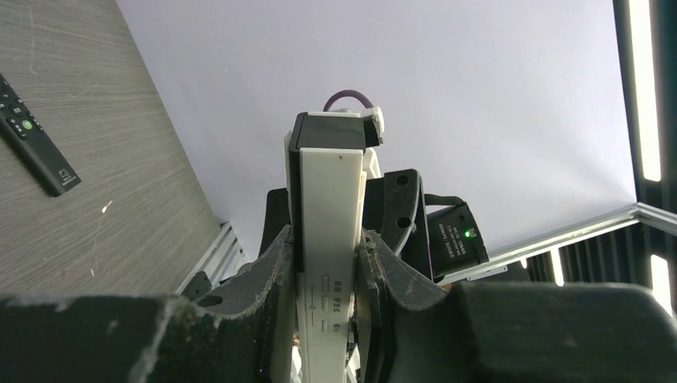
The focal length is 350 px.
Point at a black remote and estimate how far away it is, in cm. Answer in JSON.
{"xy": [21, 131], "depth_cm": 32.8}
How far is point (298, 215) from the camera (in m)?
0.113
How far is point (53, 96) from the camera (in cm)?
39.8
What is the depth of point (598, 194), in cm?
80.4
